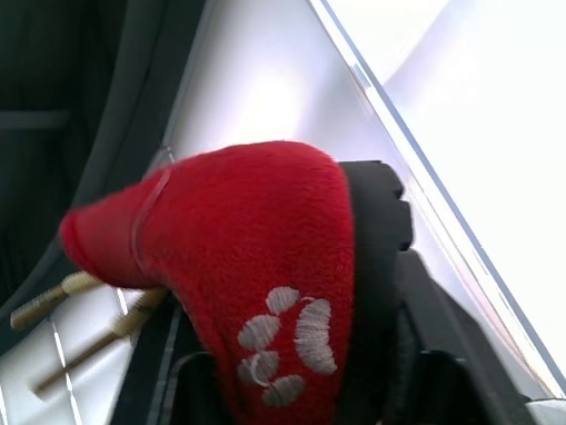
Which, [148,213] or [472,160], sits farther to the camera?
[472,160]

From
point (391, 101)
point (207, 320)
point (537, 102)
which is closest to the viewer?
point (207, 320)

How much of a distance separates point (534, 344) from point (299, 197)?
1.109 m

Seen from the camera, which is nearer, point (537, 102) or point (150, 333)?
point (150, 333)

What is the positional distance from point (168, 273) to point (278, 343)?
0.020 metres

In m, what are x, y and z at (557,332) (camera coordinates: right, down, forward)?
(0.586, 0.255, 0.928)

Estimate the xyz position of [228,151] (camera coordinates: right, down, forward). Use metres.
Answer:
(-0.009, -0.010, 0.073)

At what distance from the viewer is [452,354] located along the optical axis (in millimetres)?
61

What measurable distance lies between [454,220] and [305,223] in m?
1.091

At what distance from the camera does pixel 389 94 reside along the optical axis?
117.3 centimetres

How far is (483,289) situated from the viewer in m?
1.043

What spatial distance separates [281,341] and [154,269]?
2.3 centimetres

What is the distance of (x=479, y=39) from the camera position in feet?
3.092

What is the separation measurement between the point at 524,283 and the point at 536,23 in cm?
53.1

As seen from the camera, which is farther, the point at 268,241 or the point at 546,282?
the point at 546,282

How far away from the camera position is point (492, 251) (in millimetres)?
1020

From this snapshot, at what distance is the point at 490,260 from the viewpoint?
1026 millimetres

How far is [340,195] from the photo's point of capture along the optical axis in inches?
2.57

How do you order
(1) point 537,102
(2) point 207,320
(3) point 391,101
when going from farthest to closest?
1. (3) point 391,101
2. (1) point 537,102
3. (2) point 207,320

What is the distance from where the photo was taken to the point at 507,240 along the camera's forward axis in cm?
98.3

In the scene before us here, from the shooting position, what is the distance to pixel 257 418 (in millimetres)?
62

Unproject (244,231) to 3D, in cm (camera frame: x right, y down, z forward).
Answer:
(-0.6, 0.3, 6.4)
